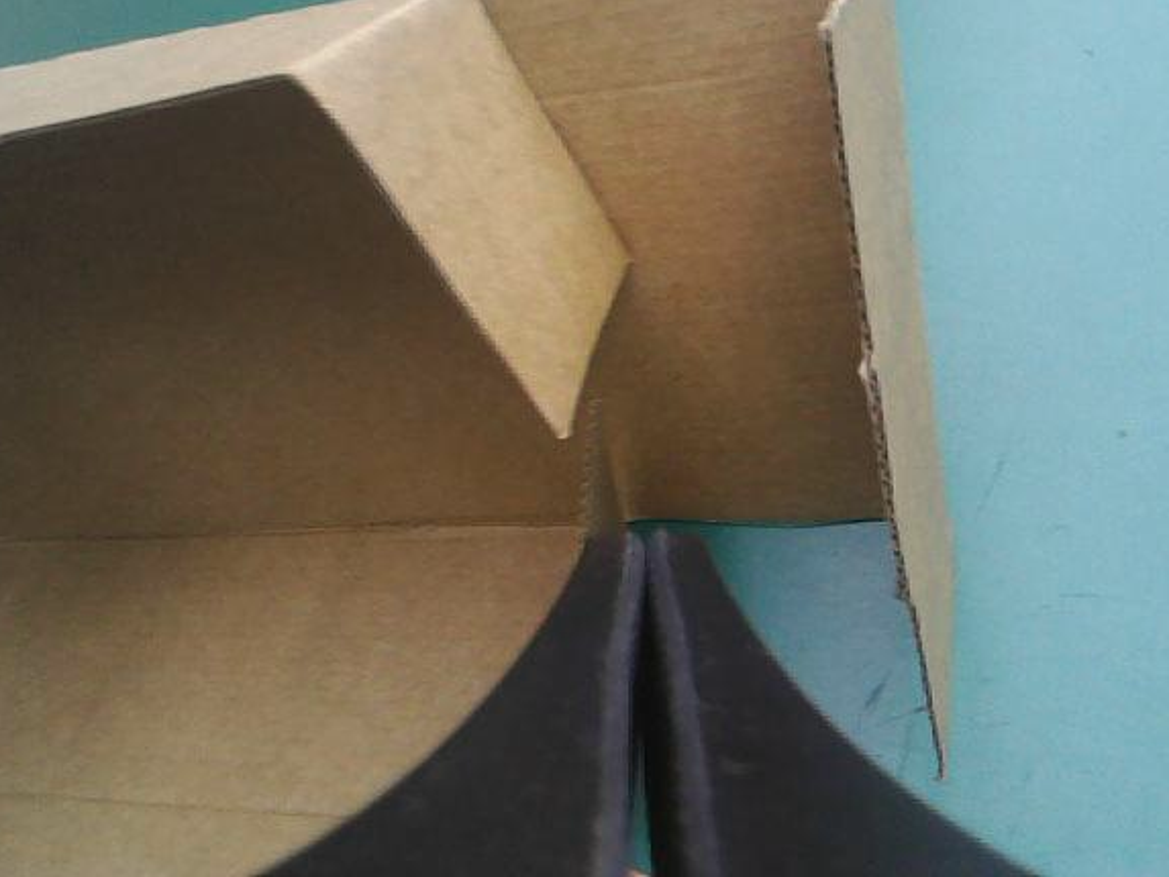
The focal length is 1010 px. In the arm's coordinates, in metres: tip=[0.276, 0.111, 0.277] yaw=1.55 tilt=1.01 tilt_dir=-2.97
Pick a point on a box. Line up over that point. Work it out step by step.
Box: at (256, 545)
Going straight down, the gripper lands at: (838, 862)
Gap right in the picture ≈ -0.195 m
Gap up in the picture ≈ 0.106 m
Picture right, in the arm's axes = (cos(yaw), sin(yaw)) = (cos(1.55), sin(1.55)) = (0.021, 1.000)
Picture up, in the arm's axes = (-sin(yaw), cos(yaw)) = (-1.000, 0.021)
Move = gap right · picture right + gap up · picture up = -0.195 · (0.021, 1.000) + 0.106 · (-1.000, 0.021) = (-0.110, -0.193) m
Target = tip + move = (0.276, 0.111) + (-0.110, -0.193) = (0.166, -0.082) m
Length of the move = √((-0.110)² + (-0.193)²) = 0.222 m
Lined up before the move (within 0.02 m)? 0.222 ≥ 0.02, so no
